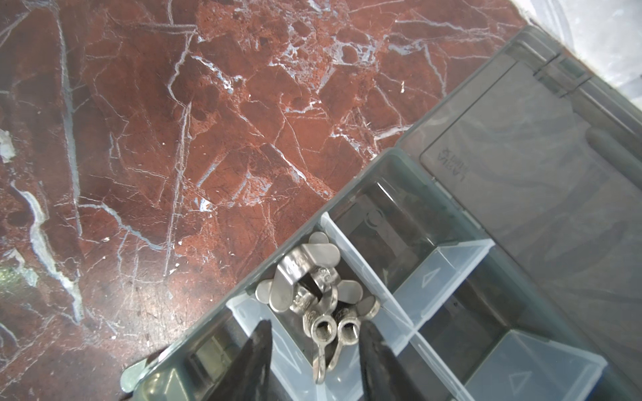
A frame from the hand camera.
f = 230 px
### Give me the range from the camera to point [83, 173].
Maybe 19.0 centimeters.

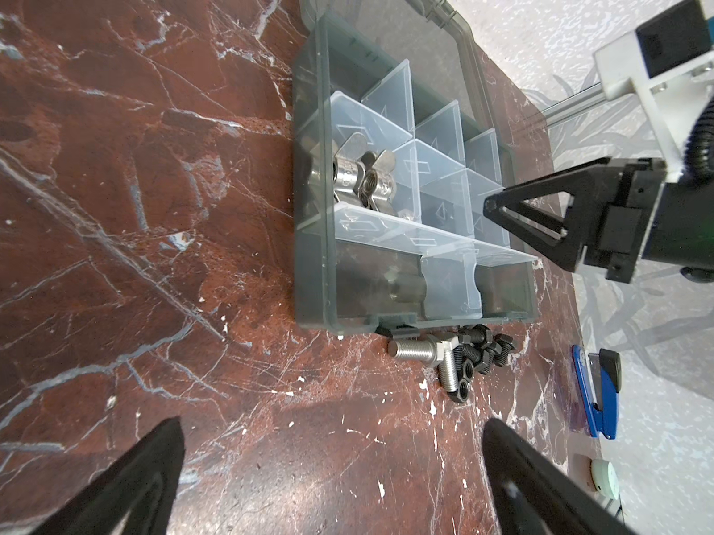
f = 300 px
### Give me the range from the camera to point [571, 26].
Maybe 53.7 centimeters.

